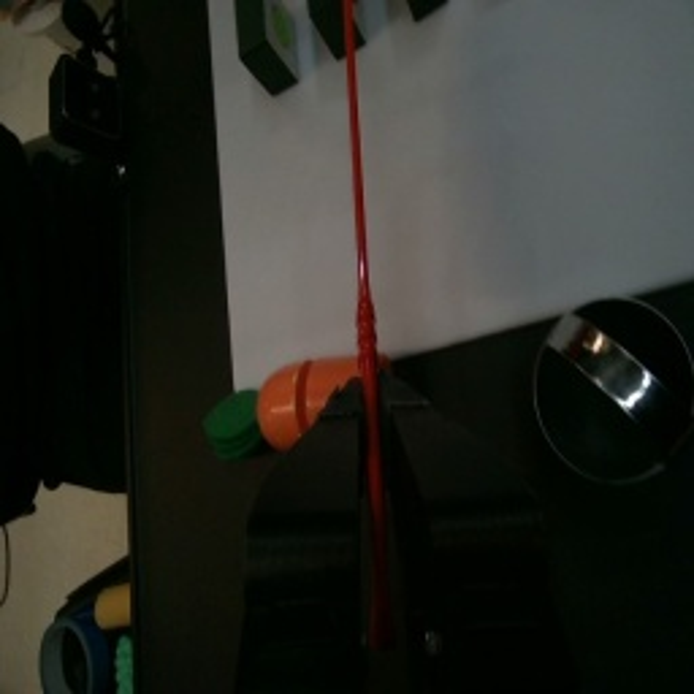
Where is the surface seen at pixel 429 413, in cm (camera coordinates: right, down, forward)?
(2.1, 1.3, 10.9)

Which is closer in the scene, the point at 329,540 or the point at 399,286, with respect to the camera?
the point at 329,540

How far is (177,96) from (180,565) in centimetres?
25.3

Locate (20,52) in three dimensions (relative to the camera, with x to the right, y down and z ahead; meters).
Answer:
(-1.247, -0.836, 1.593)

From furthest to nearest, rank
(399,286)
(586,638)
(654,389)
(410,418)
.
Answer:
1. (399,286)
2. (586,638)
3. (654,389)
4. (410,418)

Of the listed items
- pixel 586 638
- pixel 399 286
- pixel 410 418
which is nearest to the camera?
pixel 410 418

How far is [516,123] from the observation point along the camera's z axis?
0.209 m

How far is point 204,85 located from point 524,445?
0.279m

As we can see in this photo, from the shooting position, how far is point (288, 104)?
0.270 meters

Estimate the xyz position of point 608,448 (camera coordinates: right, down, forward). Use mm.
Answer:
(98, 29, 160)

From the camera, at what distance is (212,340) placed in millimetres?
283

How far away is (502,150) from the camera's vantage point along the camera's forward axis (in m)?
0.211

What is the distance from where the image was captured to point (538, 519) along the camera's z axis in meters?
0.072

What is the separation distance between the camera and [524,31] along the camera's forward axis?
0.211 meters

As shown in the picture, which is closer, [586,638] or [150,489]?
[586,638]

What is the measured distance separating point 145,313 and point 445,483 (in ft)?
0.961

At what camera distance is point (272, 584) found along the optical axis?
0.230 ft

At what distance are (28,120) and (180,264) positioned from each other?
5.674ft

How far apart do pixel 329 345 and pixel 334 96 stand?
0.114m

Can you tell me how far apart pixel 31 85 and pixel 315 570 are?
202.9 centimetres

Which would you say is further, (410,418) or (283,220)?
(283,220)

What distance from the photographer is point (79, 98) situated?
0.322 m

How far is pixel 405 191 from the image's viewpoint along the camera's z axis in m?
0.232
